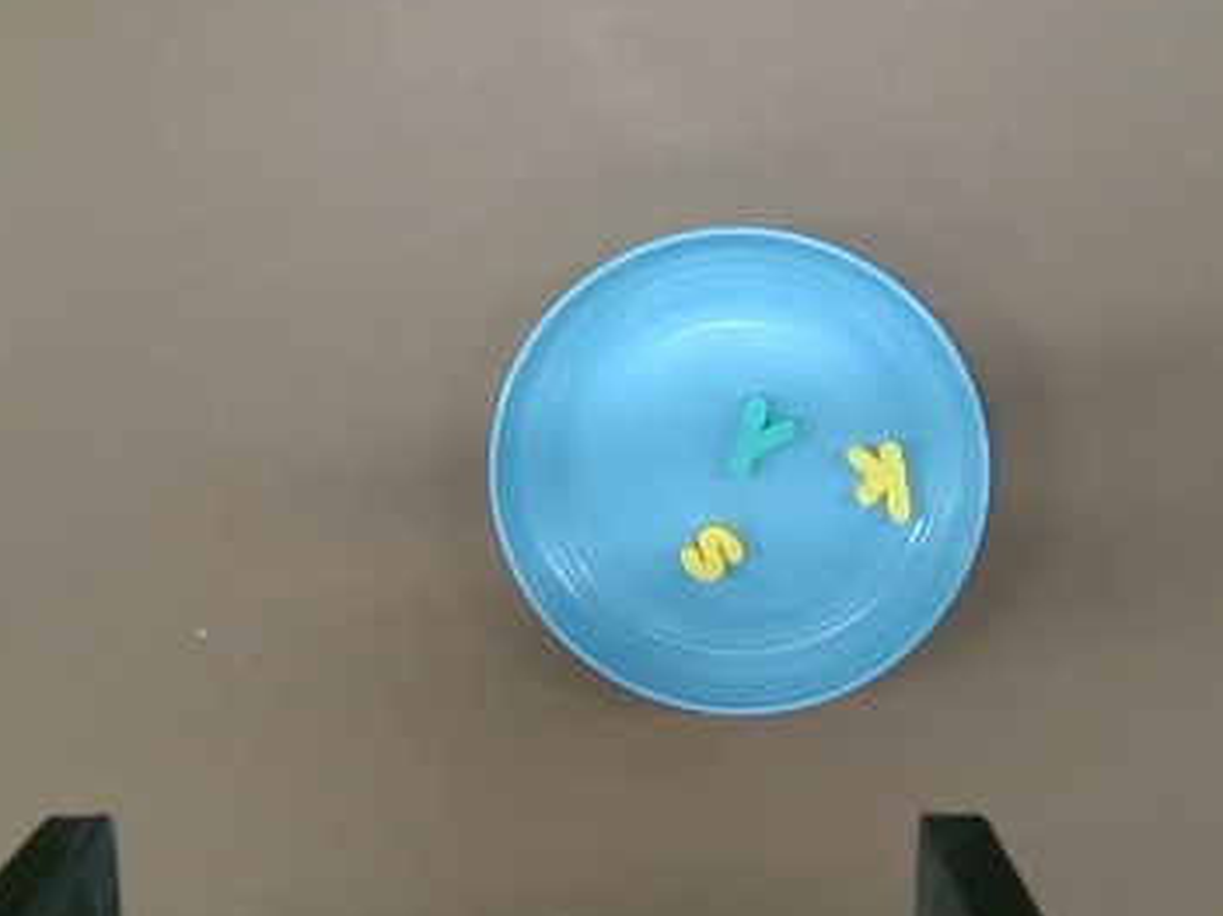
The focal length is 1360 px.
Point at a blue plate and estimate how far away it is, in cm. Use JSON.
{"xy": [742, 466], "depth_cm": 55.1}
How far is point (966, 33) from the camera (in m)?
0.534
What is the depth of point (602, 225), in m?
0.555
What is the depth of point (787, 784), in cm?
57.6
